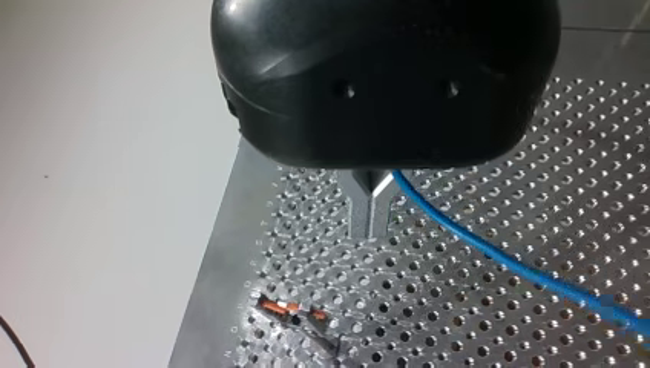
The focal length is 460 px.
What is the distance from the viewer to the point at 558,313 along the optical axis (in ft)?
1.201

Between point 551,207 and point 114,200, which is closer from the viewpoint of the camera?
point 551,207

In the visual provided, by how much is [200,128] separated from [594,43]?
41.8 cm

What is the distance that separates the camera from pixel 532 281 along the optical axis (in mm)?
379

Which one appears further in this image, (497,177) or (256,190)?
(256,190)

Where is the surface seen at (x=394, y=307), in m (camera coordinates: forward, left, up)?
(0.386, -0.054, -0.094)

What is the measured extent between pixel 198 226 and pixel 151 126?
142 mm

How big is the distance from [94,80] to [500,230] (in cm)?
48.2

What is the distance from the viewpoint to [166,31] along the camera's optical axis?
0.577m

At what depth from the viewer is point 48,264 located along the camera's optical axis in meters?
0.456

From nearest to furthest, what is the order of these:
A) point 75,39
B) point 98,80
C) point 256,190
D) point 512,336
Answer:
point 512,336 < point 256,190 < point 98,80 < point 75,39

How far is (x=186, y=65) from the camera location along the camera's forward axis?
0.554m

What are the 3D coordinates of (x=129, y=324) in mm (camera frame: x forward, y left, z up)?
(417, 178, -116)

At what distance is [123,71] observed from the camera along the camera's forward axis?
0.555 meters

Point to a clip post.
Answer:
(296,313)

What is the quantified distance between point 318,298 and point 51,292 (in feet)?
0.842

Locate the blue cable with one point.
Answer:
(497, 256)

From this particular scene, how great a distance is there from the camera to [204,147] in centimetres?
49.8

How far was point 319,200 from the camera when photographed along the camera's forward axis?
0.440 metres
